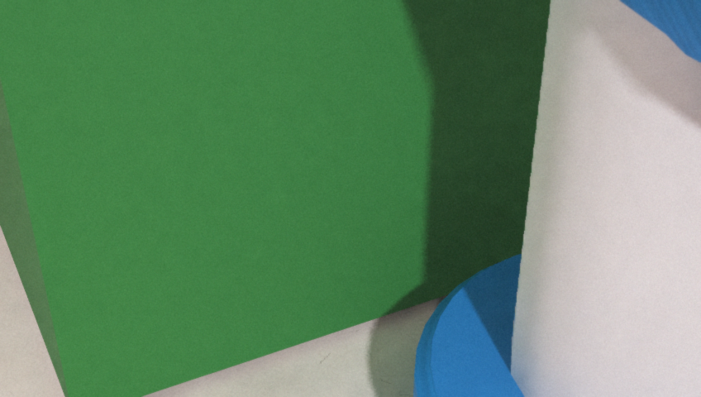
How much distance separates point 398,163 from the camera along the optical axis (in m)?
0.29

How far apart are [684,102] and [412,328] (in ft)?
0.52

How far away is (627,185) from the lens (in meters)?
0.19

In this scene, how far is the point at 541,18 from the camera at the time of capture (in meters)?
0.29

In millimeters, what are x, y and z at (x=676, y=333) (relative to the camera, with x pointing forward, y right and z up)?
(207, 66, -27)

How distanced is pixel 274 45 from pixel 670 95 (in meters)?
0.11

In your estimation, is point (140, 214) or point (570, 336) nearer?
point (570, 336)

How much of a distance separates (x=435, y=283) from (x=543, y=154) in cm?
11.6

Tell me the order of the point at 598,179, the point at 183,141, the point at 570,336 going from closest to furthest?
the point at 598,179 → the point at 570,336 → the point at 183,141

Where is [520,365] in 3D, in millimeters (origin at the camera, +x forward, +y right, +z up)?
(247, 41, -40)

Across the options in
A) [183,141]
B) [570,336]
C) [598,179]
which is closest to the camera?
[598,179]

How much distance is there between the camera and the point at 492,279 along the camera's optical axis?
285 millimetres

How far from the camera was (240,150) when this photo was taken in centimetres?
26.5

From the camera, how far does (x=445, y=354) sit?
0.26 m

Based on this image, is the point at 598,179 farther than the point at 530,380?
No

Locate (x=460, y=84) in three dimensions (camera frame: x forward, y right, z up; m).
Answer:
(0.288, 0.031, 0.032)

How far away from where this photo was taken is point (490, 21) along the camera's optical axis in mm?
281

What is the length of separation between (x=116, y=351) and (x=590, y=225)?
0.14 m

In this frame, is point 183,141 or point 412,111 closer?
point 183,141

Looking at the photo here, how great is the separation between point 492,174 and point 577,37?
122 mm

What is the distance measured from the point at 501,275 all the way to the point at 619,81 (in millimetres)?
109

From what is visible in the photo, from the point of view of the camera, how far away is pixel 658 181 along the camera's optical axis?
0.19m

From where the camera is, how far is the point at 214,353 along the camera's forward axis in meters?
0.30
